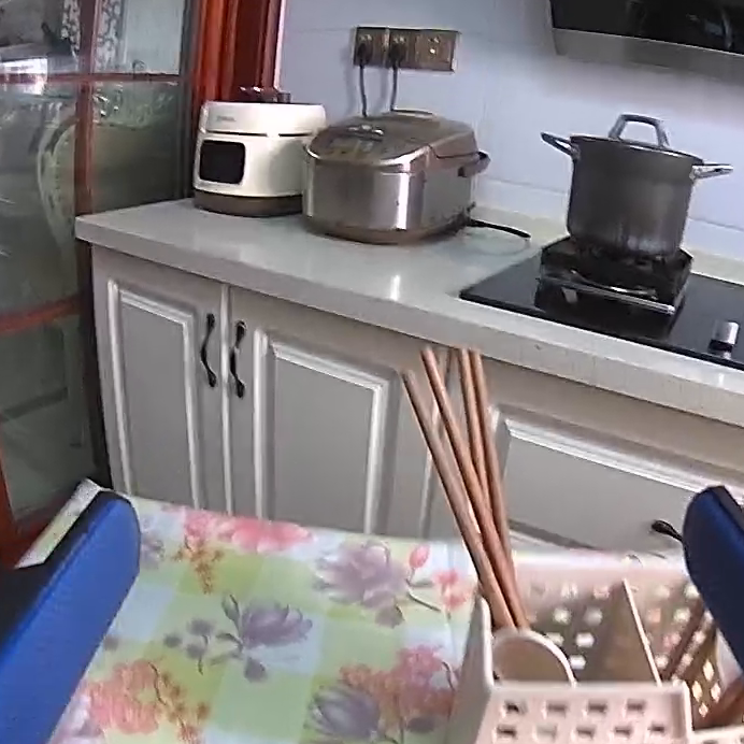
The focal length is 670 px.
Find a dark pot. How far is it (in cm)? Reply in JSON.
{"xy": [627, 188], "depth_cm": 89.6}
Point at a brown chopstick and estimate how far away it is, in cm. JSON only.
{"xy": [459, 499], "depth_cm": 25.9}
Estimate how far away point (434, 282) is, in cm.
94.4
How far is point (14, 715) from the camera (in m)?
0.063
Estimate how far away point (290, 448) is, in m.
1.035
